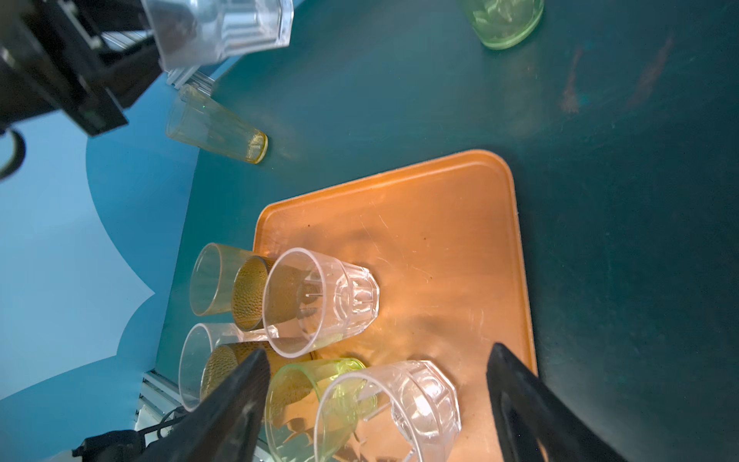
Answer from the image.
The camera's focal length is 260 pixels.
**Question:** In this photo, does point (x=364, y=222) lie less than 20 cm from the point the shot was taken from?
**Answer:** No

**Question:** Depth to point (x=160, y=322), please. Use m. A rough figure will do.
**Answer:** 0.62

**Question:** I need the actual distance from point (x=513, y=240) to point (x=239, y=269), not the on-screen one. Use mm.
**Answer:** 298

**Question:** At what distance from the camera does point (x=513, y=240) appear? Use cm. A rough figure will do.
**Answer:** 21

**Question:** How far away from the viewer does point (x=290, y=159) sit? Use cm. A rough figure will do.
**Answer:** 44

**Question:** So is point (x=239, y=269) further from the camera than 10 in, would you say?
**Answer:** Yes

